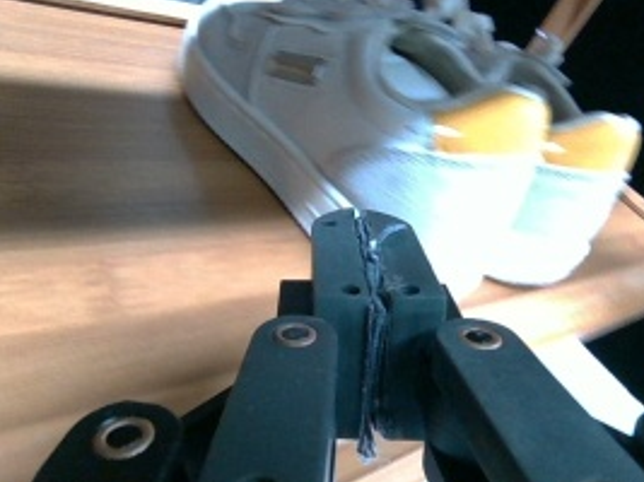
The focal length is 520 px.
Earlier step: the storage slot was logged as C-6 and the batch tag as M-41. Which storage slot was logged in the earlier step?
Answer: The storage slot was logged as C-6.
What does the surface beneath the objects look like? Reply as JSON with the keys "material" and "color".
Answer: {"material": "wood or wood-like", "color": "light brown"}
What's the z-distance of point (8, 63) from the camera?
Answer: 0.172m.
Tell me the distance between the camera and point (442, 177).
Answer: 0.143m.
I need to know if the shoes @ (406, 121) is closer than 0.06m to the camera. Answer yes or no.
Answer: No.
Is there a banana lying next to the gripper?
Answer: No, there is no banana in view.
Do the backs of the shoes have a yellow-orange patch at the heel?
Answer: Yes, they do.
